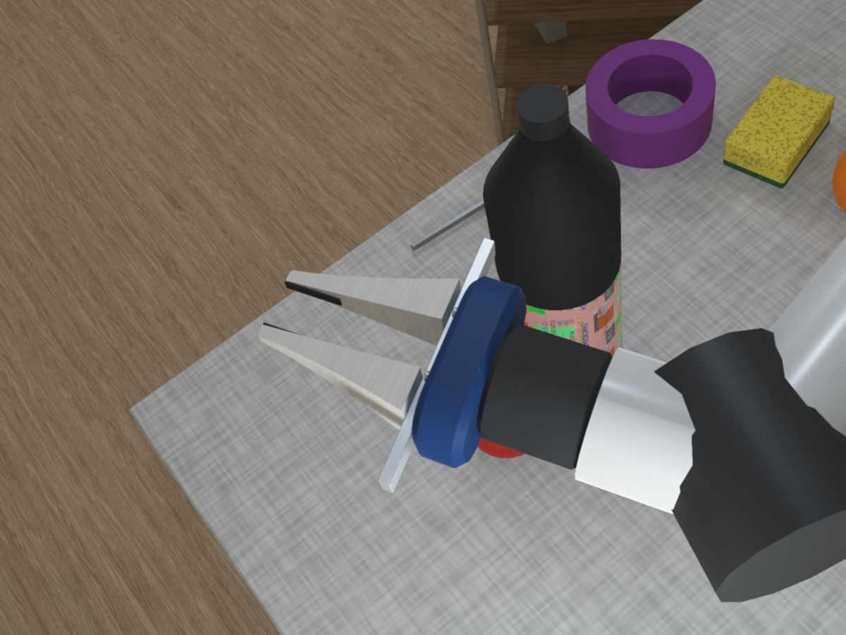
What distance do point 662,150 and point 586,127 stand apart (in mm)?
89

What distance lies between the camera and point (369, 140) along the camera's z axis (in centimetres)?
226.9

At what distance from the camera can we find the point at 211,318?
2.09m

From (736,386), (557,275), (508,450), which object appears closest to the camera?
(736,386)

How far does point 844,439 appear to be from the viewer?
431 mm

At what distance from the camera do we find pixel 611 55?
977 millimetres

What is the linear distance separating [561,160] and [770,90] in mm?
408

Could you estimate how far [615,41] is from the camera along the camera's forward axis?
206.4cm

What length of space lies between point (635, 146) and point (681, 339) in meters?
0.19

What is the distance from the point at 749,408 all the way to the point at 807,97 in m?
0.59

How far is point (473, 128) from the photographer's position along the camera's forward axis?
223.7cm

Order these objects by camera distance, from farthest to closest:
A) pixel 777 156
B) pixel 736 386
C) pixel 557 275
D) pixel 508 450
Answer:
pixel 777 156 > pixel 508 450 > pixel 557 275 > pixel 736 386

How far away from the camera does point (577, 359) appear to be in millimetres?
459

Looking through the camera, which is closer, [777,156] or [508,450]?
[508,450]

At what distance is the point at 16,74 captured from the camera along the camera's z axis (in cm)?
258.0

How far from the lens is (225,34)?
2.53 metres

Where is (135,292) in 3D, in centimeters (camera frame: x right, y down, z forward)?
(-59.3, -5.2, 215.3)

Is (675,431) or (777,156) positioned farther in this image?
(777,156)

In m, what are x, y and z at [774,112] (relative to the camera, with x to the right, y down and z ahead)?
(0.311, -0.181, 0.927)

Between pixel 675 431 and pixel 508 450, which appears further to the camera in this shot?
pixel 508 450

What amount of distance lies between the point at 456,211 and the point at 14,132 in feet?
6.01

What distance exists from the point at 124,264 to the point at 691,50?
151.9cm

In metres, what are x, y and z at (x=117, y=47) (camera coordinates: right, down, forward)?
(-0.751, -0.662, 2.570)
